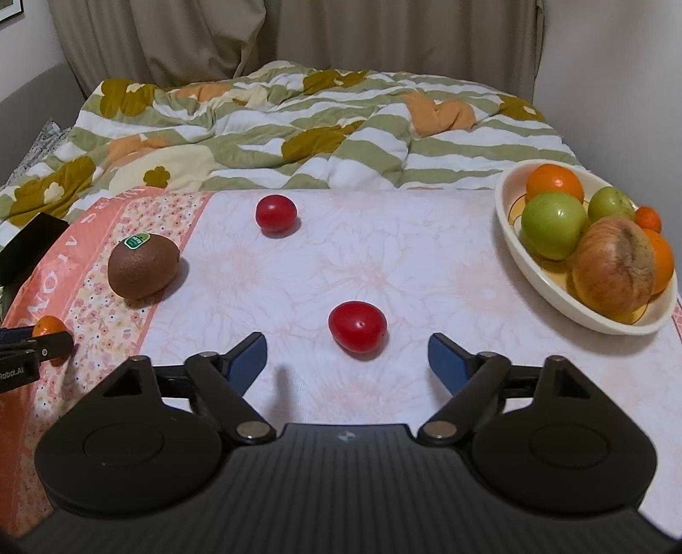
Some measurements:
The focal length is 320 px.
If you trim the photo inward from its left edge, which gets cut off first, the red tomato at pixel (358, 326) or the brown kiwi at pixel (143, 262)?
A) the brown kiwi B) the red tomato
A
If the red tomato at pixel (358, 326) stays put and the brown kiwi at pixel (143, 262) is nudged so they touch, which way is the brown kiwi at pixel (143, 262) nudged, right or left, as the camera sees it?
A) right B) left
A
